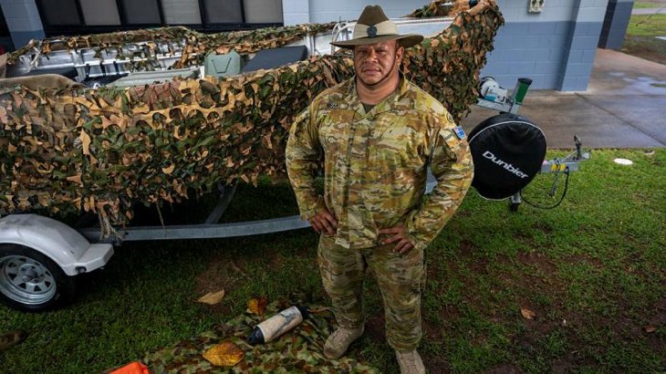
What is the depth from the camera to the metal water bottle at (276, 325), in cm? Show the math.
Edge pixels: (247, 341), (305, 310)
Physical span across the view ≈ 43.4 cm
Span in the image = √((305 - 247)² + (341 - 310)²) = 66 px
Focal length ≈ 440 px
Depth = focal length · physical span / span in the image = 440 · 43.4 / 66 = 289.3 cm
